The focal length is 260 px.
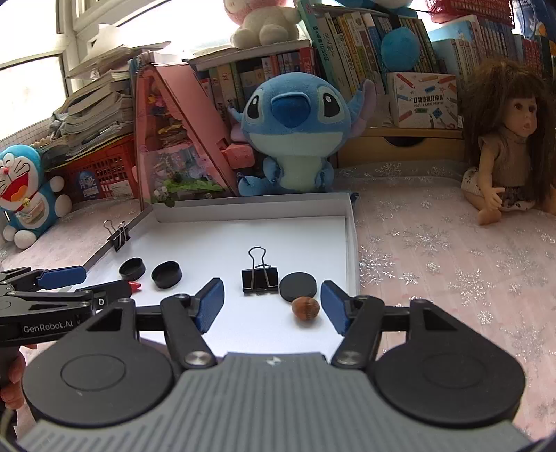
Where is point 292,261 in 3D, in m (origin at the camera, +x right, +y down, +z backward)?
(0.018, 0.042, -0.265)

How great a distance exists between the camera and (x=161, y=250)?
0.32m

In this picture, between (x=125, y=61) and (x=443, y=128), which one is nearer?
(x=443, y=128)

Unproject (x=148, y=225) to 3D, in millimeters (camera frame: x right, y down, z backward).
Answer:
(-197, 7, -371)

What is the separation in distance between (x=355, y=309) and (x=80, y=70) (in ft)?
2.13

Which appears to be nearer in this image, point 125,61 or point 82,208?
point 125,61

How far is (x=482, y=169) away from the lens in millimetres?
280

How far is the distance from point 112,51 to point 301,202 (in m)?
0.51

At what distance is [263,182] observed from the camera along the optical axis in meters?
0.35

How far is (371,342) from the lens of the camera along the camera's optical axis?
0.06m

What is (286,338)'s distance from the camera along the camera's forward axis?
18.7cm

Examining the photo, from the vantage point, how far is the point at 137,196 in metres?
0.50

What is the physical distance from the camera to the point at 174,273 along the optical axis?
257 mm

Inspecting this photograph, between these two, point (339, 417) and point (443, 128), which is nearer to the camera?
point (339, 417)

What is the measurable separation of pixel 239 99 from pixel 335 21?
23.6 cm

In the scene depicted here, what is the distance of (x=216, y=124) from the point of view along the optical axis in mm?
384

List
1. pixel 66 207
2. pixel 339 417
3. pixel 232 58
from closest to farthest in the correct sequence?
pixel 339 417
pixel 232 58
pixel 66 207

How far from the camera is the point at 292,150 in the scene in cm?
31.8

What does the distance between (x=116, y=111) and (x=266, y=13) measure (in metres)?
0.34

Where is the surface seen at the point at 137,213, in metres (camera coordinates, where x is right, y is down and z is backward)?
(-0.255, -0.014, -0.433)

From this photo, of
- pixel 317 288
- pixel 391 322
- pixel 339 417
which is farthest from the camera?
pixel 317 288

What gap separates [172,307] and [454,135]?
0.47 m

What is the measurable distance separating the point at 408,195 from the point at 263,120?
23.1 centimetres
